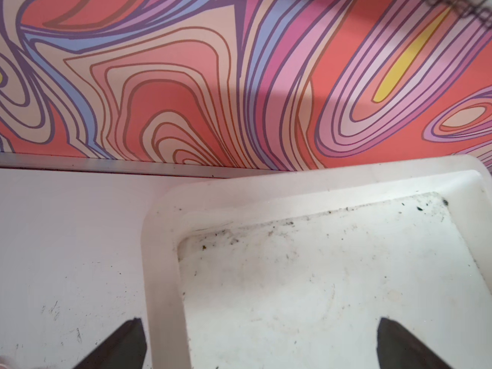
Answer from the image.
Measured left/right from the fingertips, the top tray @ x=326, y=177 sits 4cm right.
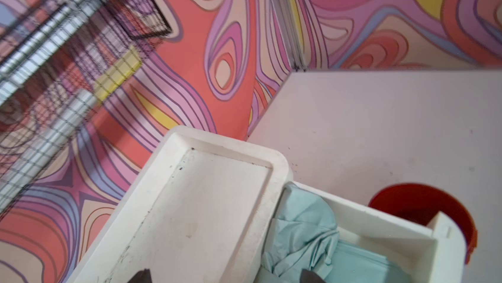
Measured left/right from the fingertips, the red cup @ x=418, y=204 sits 26cm right.
